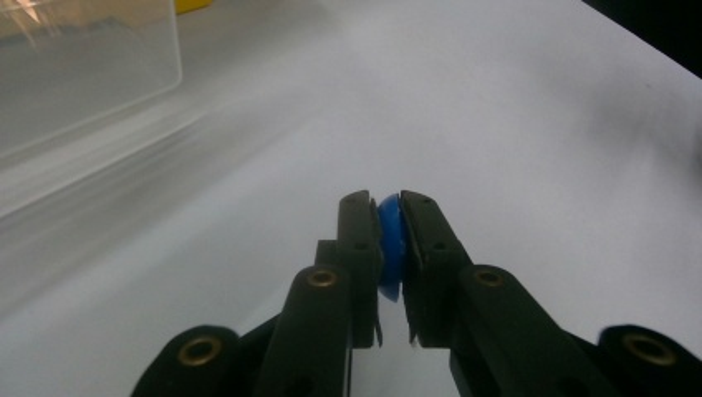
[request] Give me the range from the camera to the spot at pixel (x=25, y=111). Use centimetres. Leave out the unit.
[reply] 15.2
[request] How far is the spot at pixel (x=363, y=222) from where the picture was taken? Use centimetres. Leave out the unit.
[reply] 8.8
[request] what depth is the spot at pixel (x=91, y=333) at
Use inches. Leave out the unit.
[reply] 4.7
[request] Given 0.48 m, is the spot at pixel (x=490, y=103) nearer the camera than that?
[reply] Yes.
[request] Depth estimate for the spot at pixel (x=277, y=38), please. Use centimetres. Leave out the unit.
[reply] 22.1
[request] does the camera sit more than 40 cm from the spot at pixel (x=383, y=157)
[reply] No.
